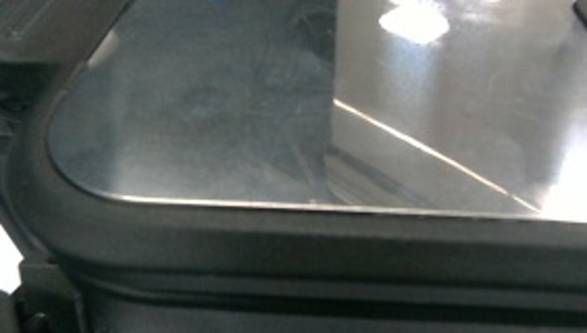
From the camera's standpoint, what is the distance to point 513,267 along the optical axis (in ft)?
0.20

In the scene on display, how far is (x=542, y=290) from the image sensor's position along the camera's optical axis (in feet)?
0.20

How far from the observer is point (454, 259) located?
61 mm

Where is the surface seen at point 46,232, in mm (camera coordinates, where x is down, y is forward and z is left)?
(9, 66, 35)

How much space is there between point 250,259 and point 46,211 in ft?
0.10

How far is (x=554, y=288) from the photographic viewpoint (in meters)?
0.06

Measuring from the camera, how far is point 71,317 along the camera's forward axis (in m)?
0.08

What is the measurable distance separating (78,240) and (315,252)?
3.4cm

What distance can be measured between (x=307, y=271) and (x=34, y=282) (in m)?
0.05

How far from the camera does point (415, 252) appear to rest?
0.202 feet

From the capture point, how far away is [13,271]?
196 millimetres

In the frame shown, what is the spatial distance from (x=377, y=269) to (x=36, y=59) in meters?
0.08

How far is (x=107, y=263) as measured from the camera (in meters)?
0.06

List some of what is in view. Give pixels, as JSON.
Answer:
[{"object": "container", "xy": [386, 121]}]

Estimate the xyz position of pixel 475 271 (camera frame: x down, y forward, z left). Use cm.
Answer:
(1.4, 6.1, -2.5)
